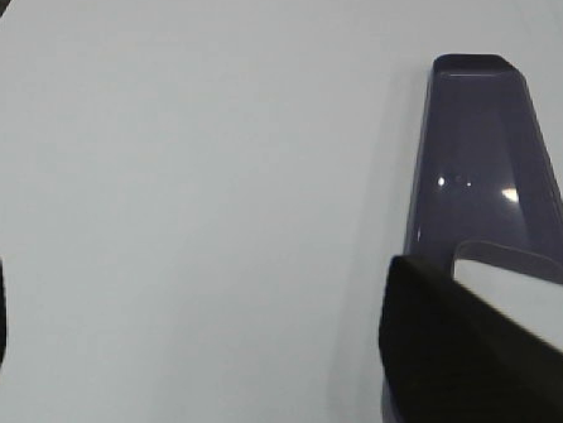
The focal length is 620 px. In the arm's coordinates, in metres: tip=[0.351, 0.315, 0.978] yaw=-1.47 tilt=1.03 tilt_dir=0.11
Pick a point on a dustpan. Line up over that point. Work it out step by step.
Dustpan: pixel (484, 157)
Spot straight below the gripper: below the image
Error right in the image ≈ 0.211 m
Error up in the image ≈ 0.220 m
Image right, in the arm's axes = (cos(yaw), sin(yaw)) = (cos(-1.47), sin(-1.47)) = (0.101, -0.995)
Image up, in the arm's axes = (-sin(yaw), cos(yaw)) = (0.995, 0.101)
Move = error right · image right + error up · image up = 0.211 · (0.101, -0.995) + 0.220 · (0.995, 0.101) = (0.240, -0.188) m
Target = tip + move = (0.351, 0.315) + (0.240, -0.188) = (0.591, 0.127) m
Distance to move = √(0.240² + (-0.188)²) = 0.305 m
Lined up before moving (within 0.02 m)? 0.305 ≥ 0.02, so no
